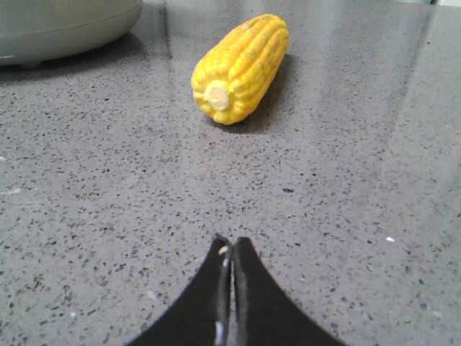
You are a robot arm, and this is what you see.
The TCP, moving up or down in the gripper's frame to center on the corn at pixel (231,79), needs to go 4 centimeters up.
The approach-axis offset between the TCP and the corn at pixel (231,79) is 13 centimeters.
